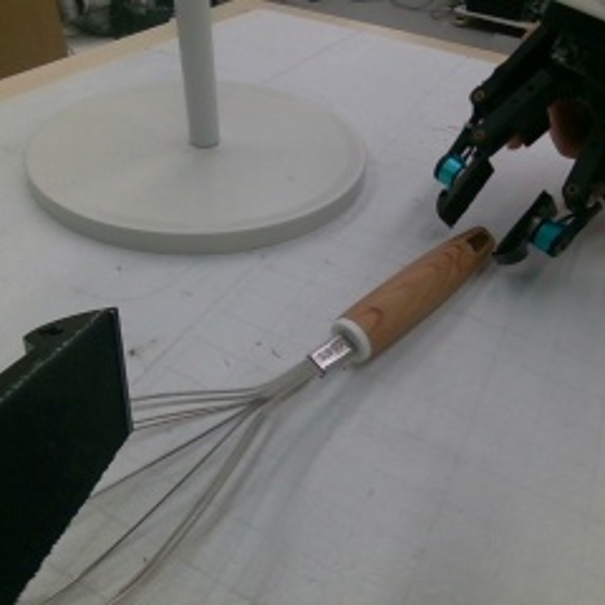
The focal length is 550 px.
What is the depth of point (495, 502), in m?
0.193
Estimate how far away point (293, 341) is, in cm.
24.3
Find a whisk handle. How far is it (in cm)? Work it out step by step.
Position in the image: (381, 318)
Edges: (401, 270), (432, 310)
Span in the image = √((432 − 401)² + (310 − 270)²) = 51 px
Actual span ≈ 2.3 cm
Distance = focal length × actual span ÷ span in the image = 550 × 2.3 ÷ 51 = 24.8 cm
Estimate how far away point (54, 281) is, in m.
0.257
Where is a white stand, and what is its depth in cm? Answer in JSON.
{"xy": [162, 185], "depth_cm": 31.0}
